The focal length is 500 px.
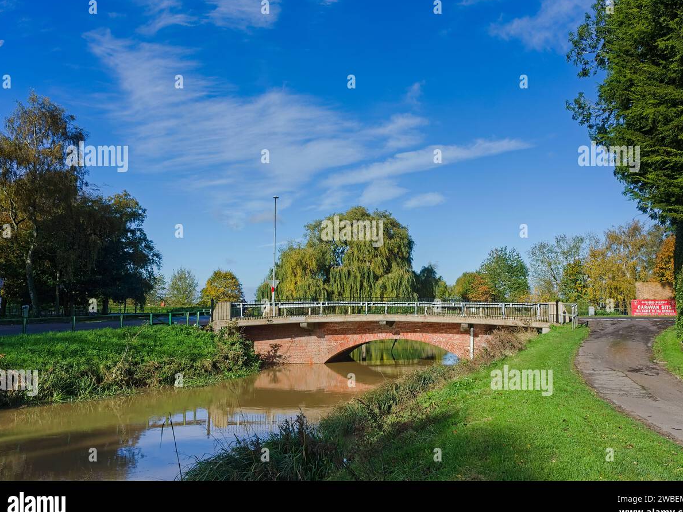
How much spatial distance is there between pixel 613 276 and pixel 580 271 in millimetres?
3267

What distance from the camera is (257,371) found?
27906mm

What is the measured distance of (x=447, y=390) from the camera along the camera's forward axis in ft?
41.5

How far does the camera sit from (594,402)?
10.0 m

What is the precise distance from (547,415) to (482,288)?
1400 inches

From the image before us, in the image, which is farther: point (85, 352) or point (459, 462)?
point (85, 352)

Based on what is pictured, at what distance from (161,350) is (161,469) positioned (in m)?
14.1

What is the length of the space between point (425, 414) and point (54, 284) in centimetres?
3639

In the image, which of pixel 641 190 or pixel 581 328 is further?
pixel 581 328

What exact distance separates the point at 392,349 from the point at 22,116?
1257 inches

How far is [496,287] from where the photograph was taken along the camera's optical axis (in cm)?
4755

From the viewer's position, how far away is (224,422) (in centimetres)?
1683

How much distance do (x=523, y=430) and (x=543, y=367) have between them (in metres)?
6.46

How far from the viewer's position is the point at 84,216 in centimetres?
3503

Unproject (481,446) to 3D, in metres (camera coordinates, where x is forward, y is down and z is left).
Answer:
(7.32, 2.81, -2.06)

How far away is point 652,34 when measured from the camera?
14.3 meters

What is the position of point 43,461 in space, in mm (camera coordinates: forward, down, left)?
(12070, 4903, 7077)

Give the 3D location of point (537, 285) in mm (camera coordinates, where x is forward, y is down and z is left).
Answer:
(52490, 3123, -20690)

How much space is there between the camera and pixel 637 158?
48.2 ft

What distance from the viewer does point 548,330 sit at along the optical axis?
2356 cm
